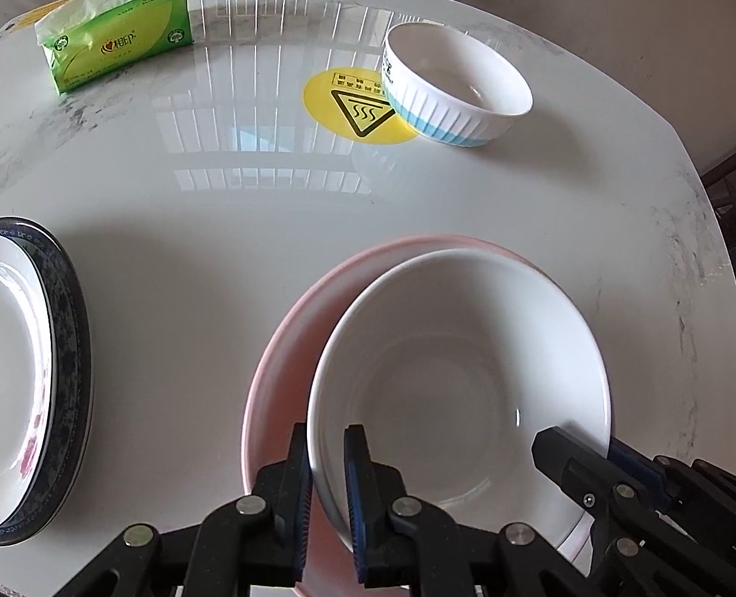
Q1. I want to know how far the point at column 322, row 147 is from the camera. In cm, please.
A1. 23.6 centimetres

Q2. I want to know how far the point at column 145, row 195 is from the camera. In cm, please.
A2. 19.5 centimetres

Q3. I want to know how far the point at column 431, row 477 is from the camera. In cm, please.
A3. 15.0 centimetres

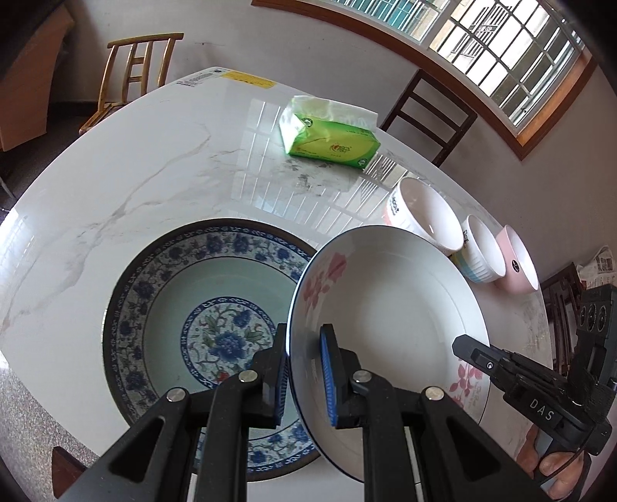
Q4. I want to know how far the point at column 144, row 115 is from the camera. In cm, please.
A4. 25.7 centimetres

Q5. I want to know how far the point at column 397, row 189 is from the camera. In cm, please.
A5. 24.8 centimetres

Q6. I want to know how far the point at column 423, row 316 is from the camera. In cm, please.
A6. 16.7 centimetres

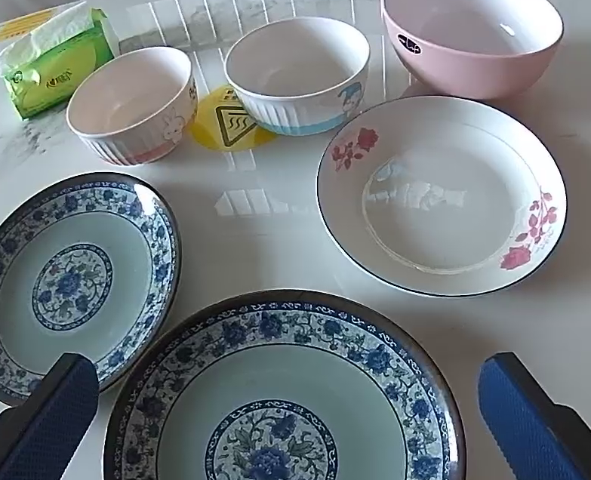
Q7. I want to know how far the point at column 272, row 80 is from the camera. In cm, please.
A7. 38.5 centimetres

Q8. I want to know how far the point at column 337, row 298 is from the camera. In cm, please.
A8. 26.5 centimetres

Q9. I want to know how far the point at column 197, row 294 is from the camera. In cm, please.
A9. 30.7 centimetres

